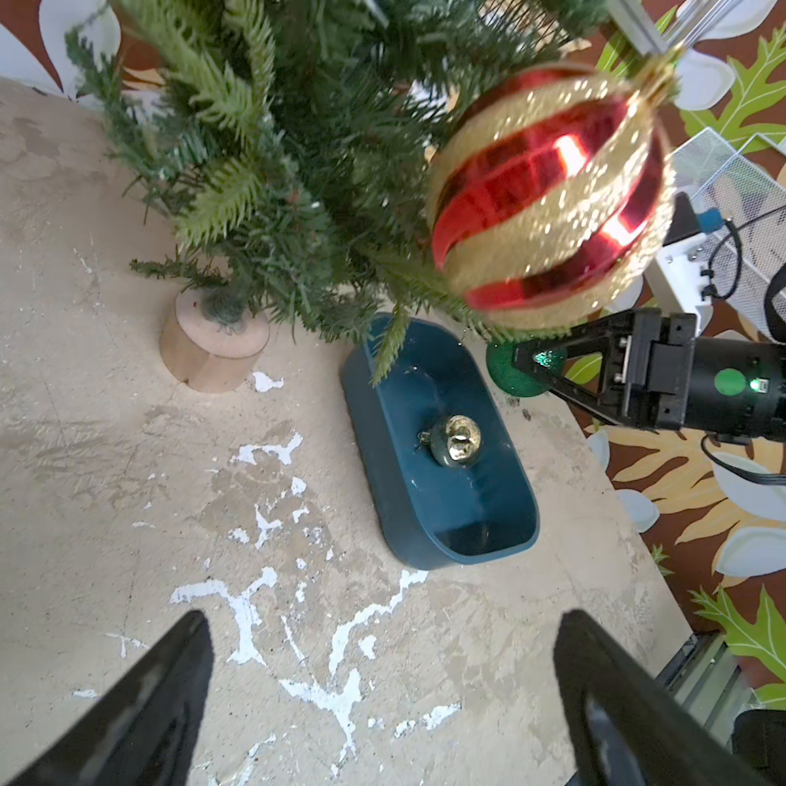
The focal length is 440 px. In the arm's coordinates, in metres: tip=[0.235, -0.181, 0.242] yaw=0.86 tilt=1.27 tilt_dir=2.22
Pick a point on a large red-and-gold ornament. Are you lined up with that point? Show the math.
Large red-and-gold ornament: at (553, 173)
Where the gripper would land if lowered vertically: (143, 745)
Error right in the picture: about 0.006 m
Error up in the picture: about 0.092 m
Picture right, in the arm's axes = (cos(yaw), sin(yaw)) = (cos(0.86), sin(0.86)) = (0.652, 0.758)
Picture up, in the arm's axes = (-sin(yaw), cos(yaw)) = (-0.758, 0.652)
Move = error right * picture right + error up * picture up = 0.006 * (0.652, 0.758) + 0.092 * (-0.758, 0.652) = (-0.066, 0.065) m
New position = tip + move = (0.235, -0.181) + (-0.066, 0.065) = (0.169, -0.116) m
Length of the move = sqrt((-0.066)^2 + 0.065^2) = 0.093 m
Lined up (within 0.02 m)? 0.093 >= 0.02, so no
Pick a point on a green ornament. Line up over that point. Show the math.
Green ornament: at (509, 378)
Where the gripper would land if lowered vertically: (143, 745)
Error right in the picture: about 0.150 m
Error up in the picture: about 0.198 m
Picture right, in the arm's axes = (cos(yaw), sin(yaw)) = (cos(0.86), sin(0.86)) = (0.652, 0.758)
Picture up, in the arm's axes = (-sin(yaw), cos(yaw)) = (-0.758, 0.652)
Move = error right * picture right + error up * picture up = 0.150 * (0.652, 0.758) + 0.198 * (-0.758, 0.652) = (-0.052, 0.243) m
New position = tip + move = (0.235, -0.181) + (-0.052, 0.243) = (0.183, 0.062) m
Length of the move = sqrt((-0.052)^2 + 0.243^2) = 0.249 m
Lined up already (within 0.02 m)? 0.249 >= 0.02, so no
